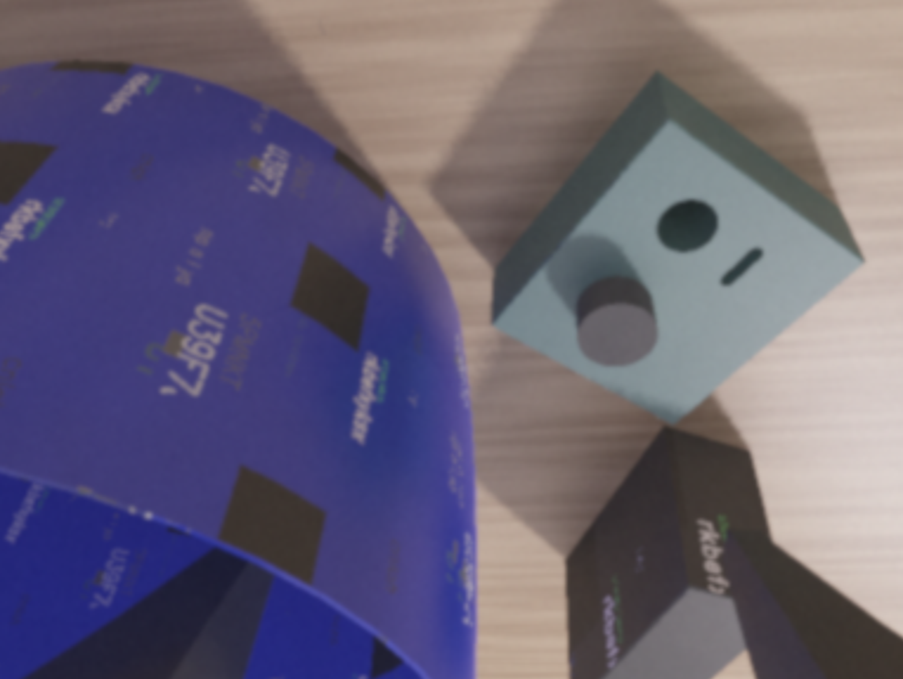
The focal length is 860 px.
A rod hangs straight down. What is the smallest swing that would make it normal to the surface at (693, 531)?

~90 deg

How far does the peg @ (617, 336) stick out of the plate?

~1.3 centimeters

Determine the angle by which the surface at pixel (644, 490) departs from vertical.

~0 deg

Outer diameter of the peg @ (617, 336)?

~2.2 centimeters

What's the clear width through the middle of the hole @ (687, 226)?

~1.6 centimeters

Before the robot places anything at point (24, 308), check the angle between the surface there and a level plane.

~89 deg

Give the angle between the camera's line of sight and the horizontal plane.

~50 deg

